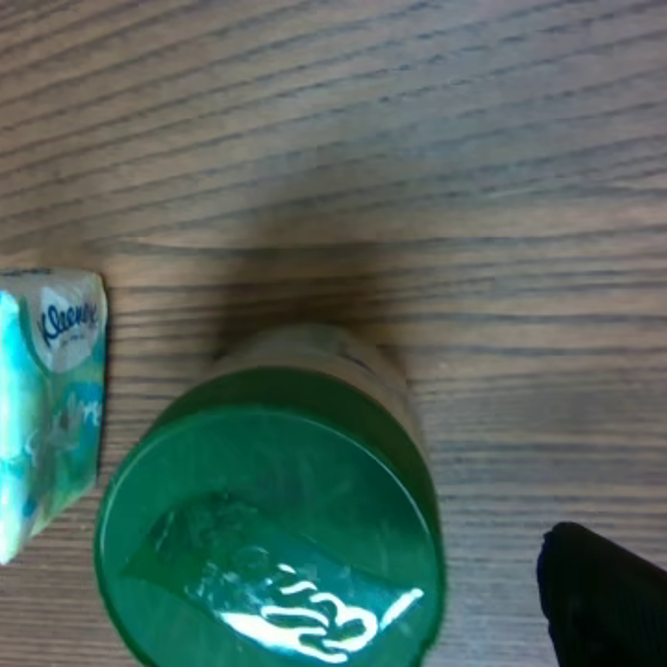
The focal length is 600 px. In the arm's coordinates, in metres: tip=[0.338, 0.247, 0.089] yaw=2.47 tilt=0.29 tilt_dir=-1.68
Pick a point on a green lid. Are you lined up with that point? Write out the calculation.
Green lid: at (267, 519)
Where the gripper would land: (261, 515)
Gap right in the image: about 0.001 m
Gap up in the image: about -0.001 m
Image right, in the arm's axes = (cos(yaw), sin(yaw)) = (cos(2.47), sin(2.47)) = (-0.783, 0.622)
Image up, in the arm's axes = (-sin(yaw), cos(yaw)) = (-0.622, -0.783)
Move = gap right * image right + gap up * image up = 0.001 * (-0.783, 0.622) + (-0.001) * (-0.622, -0.783) = (0.000, 0.001) m
New position = tip + move = (0.338, 0.247) + (0.000, 0.001) = (0.338, 0.248) m
Length of the move = sqrt(0.000^2 + 0.001^2) = 0.001 m
Lined up (within 0.02 m)? 0.001 < 0.02, so yes
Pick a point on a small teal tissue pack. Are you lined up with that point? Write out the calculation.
Small teal tissue pack: at (17, 408)
Where the gripper would land: (261, 515)
Gap right in the image: about -0.068 m
Gap up in the image: about 0.005 m
Image right, in the arm's axes = (cos(yaw), sin(yaw)) = (cos(2.47), sin(2.47)) = (-0.783, 0.622)
Image up, in the arm's axes = (-sin(yaw), cos(yaw)) = (-0.622, -0.783)
Move = gap right * image right + gap up * image up = -0.068 * (-0.783, 0.622) + 0.005 * (-0.622, -0.783) = (0.050, -0.046) m
New position = tip + move = (0.338, 0.247) + (0.050, -0.046) = (0.388, 0.201) m
Length of the move = sqrt(0.050^2 + (-0.046)^2) = 0.068 m
Lined up (within 0.02 m)? 0.068 >= 0.02, so no
